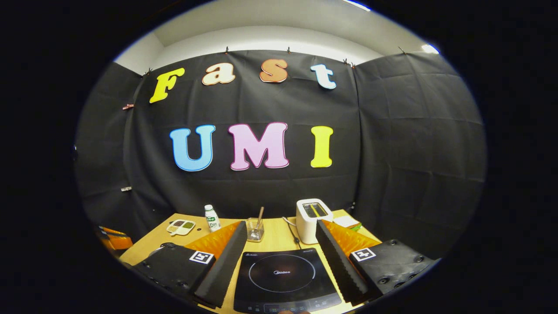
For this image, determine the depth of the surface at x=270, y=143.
Approximately 88.2 cm
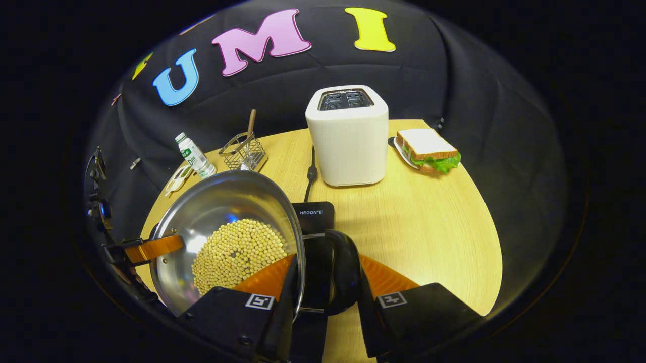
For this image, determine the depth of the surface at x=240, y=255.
Approximately 17.9 cm
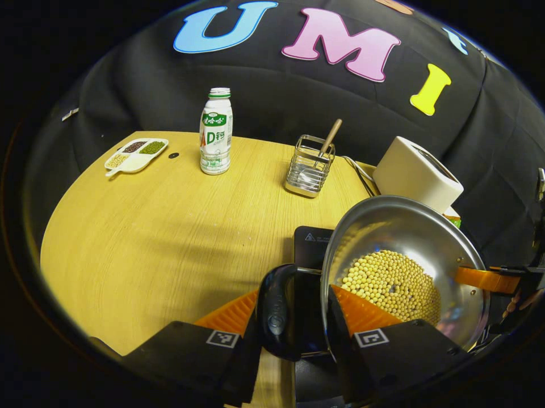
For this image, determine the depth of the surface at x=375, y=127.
Approximately 53.8 cm
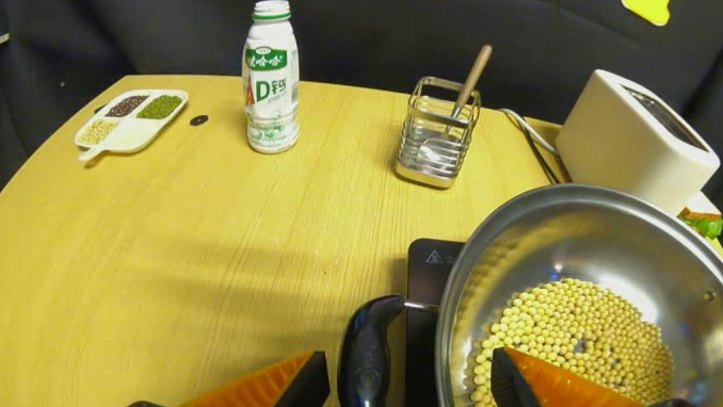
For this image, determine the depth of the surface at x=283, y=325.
Approximately 25.9 cm
